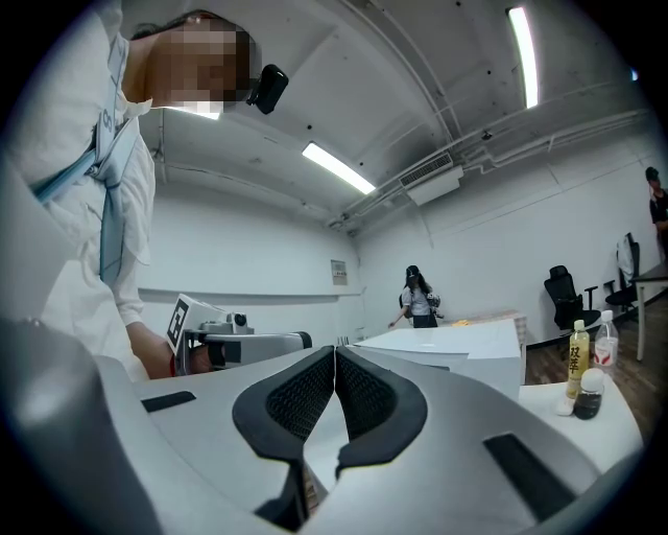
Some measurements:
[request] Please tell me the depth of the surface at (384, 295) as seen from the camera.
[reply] The surface at (384, 295) is at a depth of 3.12 m.
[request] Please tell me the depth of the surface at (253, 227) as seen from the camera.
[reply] The surface at (253, 227) is at a depth of 2.32 m.
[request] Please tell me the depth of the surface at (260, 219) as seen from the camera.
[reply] The surface at (260, 219) is at a depth of 2.42 m.
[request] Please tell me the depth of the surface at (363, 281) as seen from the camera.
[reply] The surface at (363, 281) is at a depth of 3.54 m.
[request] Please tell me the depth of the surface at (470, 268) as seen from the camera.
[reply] The surface at (470, 268) is at a depth of 2.04 m.
